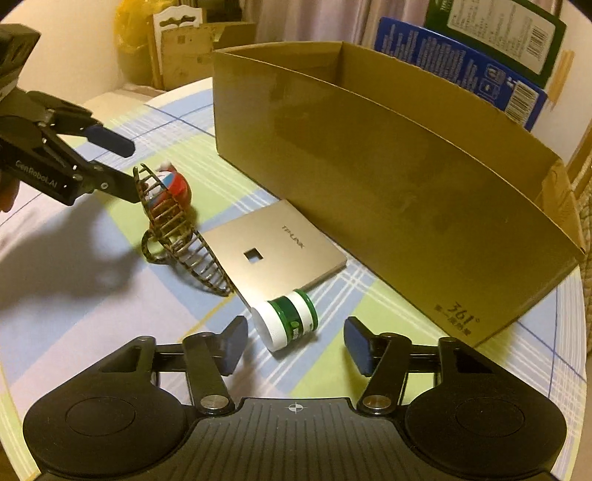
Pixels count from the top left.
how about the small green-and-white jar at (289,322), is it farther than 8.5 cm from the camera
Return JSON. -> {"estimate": true}
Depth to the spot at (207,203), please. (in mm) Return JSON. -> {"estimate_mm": 255}
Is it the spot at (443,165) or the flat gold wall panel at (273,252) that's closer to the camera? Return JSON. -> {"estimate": "spot at (443,165)"}
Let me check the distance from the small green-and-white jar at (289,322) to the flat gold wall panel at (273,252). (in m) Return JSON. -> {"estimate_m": 0.072}
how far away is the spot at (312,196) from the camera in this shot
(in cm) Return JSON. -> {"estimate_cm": 22.6}
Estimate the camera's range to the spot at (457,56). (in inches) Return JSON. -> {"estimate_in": 10.6}
